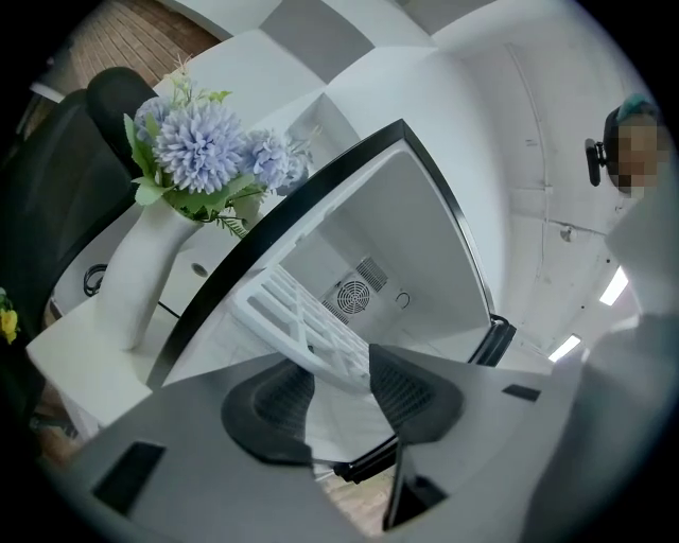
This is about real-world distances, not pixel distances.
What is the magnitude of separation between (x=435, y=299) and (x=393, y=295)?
4.15 inches

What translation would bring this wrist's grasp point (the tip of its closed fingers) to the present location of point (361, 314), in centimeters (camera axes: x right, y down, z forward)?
(4.3, 5.7, 27.1)

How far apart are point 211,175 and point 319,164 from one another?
612mm

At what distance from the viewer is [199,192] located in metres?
0.081

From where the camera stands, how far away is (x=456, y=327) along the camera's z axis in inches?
11.46

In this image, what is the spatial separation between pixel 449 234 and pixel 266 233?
0.702 ft

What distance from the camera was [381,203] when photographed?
23.4 cm

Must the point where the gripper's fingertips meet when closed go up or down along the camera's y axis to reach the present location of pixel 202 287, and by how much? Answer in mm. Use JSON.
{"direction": "up", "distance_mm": 38}

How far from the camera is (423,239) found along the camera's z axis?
0.227 meters

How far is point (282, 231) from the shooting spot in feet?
0.397

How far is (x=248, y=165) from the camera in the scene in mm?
86

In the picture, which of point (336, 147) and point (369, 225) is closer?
point (369, 225)

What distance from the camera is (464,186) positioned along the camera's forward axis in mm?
736

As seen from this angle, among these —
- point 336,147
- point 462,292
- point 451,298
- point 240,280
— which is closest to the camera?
point 240,280

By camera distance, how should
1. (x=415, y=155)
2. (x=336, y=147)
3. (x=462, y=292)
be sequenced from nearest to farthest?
1. (x=415, y=155)
2. (x=462, y=292)
3. (x=336, y=147)

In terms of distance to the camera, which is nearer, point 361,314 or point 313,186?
point 313,186

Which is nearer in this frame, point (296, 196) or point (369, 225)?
point (296, 196)

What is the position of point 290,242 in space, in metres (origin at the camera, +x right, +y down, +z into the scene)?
(-0.042, -0.023, 0.131)

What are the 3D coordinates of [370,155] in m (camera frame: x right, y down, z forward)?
(0.029, -0.107, 0.130)

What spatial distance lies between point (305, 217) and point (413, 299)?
0.390 m

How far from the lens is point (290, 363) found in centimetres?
7.1

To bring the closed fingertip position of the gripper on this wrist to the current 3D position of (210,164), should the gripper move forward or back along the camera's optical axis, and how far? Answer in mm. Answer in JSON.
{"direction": "back", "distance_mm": 43}

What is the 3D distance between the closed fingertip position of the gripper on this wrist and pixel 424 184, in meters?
0.183

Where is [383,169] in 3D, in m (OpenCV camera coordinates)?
(0.054, -0.125, 0.177)

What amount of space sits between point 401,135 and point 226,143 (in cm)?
16.5

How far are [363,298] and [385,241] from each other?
143mm

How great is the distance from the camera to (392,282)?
0.394 meters
